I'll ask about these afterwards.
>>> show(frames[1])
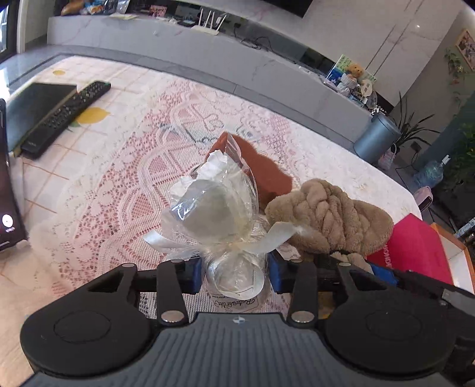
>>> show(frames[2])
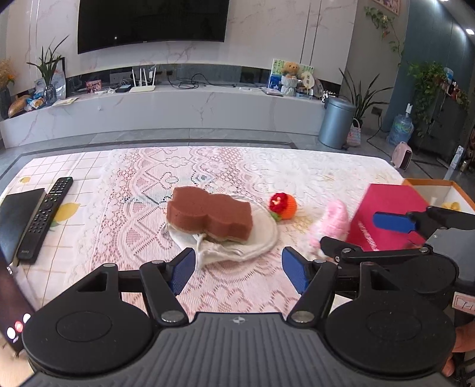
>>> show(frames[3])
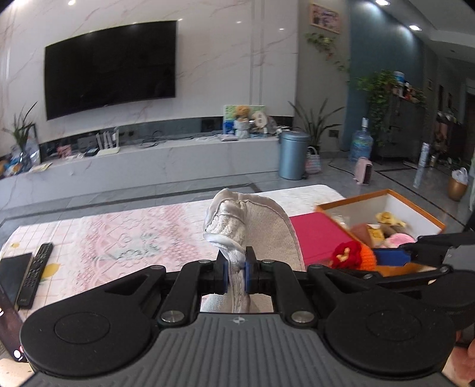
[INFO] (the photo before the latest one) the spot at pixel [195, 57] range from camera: 148.2 cm
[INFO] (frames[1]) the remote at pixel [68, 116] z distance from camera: 26.1 cm
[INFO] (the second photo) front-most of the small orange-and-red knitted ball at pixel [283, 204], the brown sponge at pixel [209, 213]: the brown sponge
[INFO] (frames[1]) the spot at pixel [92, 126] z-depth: 28.4 cm
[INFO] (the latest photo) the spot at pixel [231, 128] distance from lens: 195.3 cm
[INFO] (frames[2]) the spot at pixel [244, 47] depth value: 148.2 cm
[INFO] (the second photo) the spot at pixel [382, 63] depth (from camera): 161.5 cm
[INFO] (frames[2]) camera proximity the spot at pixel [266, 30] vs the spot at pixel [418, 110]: the spot at pixel [266, 30]
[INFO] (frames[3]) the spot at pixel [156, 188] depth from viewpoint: 168.9 cm
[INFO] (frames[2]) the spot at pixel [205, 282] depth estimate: 25.8 cm
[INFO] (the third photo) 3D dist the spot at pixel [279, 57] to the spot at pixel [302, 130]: 80.6 cm
